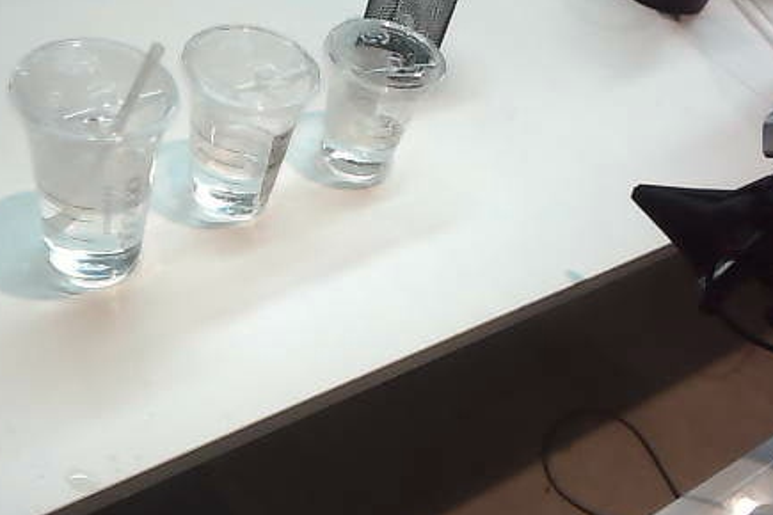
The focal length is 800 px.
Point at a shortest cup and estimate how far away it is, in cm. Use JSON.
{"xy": [386, 64], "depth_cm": 62.8}
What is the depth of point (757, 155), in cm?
83.7
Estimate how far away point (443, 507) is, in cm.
125.1
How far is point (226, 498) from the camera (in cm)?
119.3
